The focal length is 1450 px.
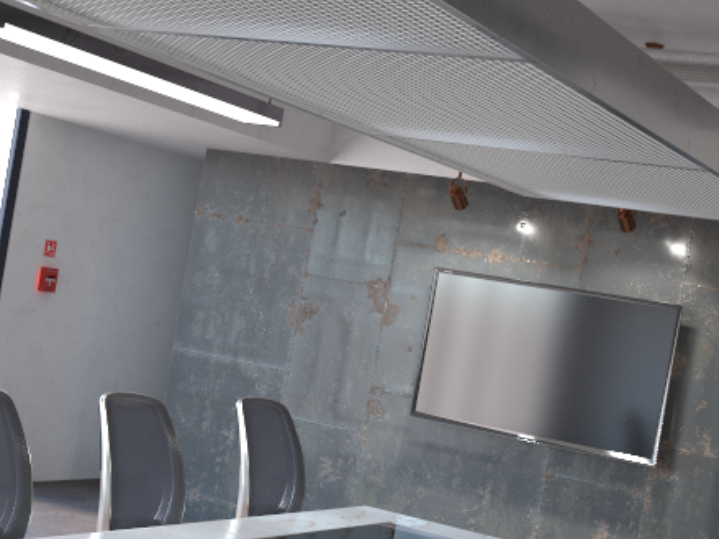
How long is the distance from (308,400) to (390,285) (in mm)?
959

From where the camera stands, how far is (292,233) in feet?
32.3

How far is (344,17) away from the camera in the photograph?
3388 mm

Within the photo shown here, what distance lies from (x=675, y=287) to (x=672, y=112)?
14.3 feet

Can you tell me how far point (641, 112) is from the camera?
4.09 m

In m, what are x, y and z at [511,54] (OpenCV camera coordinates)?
(0.36, -0.50, 3.43)

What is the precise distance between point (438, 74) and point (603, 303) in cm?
486

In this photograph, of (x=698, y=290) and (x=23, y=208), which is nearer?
(x=698, y=290)

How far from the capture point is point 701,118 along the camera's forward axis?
15.1 ft

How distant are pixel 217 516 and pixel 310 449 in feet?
2.85

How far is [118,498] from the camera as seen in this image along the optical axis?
5.43 m

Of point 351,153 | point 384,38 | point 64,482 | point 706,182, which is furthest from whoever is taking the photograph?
point 64,482

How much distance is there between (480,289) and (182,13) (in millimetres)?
5467

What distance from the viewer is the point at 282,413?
659cm

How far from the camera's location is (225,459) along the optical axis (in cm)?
991

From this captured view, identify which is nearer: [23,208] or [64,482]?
[23,208]

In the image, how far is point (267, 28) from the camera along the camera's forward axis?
3.72 m

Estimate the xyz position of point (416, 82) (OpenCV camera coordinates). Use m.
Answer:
(0.16, -0.53, 4.17)

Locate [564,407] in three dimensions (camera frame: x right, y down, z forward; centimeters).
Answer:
(123, 83, 866)

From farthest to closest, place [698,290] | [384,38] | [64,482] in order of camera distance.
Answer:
[64,482]
[698,290]
[384,38]

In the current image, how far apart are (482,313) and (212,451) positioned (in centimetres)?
225

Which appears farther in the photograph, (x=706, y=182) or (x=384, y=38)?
(x=706, y=182)

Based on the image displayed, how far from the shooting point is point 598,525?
339 inches
